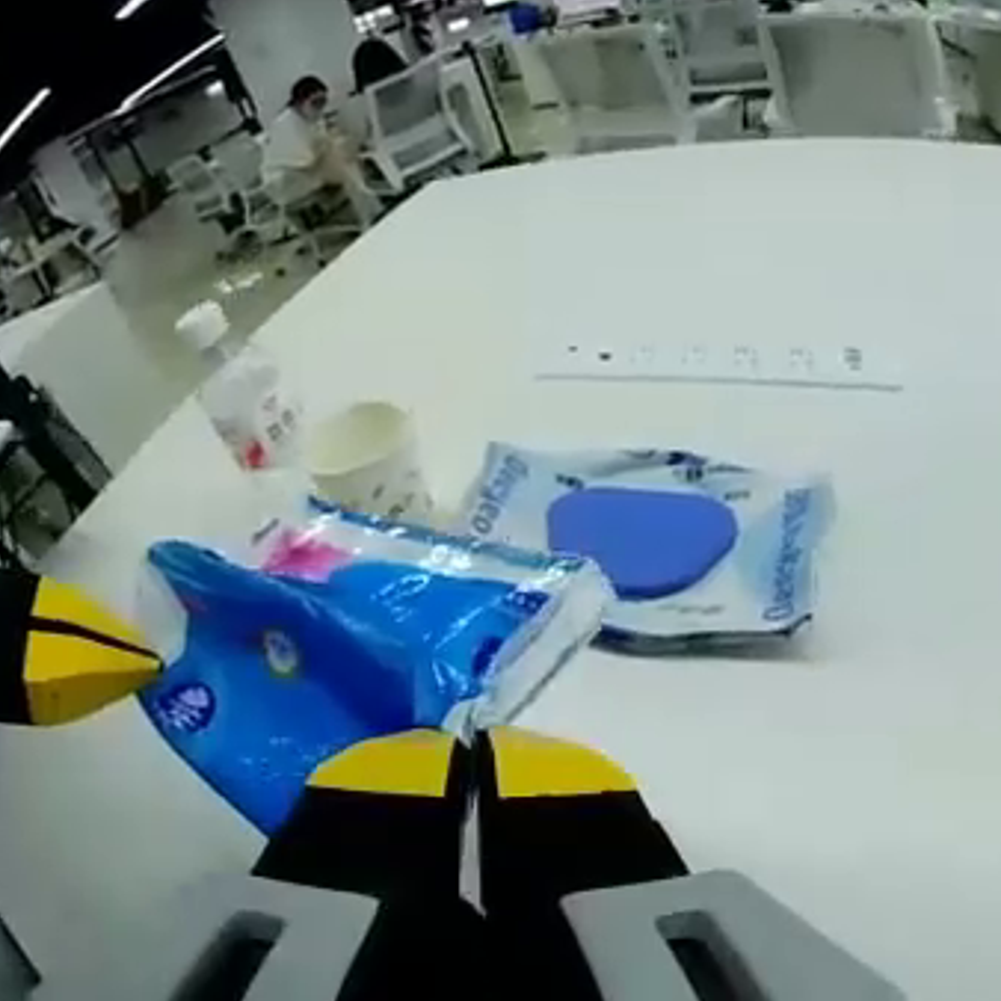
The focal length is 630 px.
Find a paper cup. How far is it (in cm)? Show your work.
Position in the image: (359, 484)
Endpoints: (313, 480), (420, 454)
Size in the image = √((420 − 313)² + (480 − 454)²) = 110 px
Physical size ≈ 6.5 cm
Depth = focal length × physical size / size in the image = 630 × 6.5 / 110 = 37.2 cm
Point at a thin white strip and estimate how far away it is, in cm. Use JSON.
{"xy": [42, 93], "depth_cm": 401.0}
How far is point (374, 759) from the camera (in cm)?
9.5
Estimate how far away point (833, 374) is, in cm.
38.7
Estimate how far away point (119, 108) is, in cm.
451.5
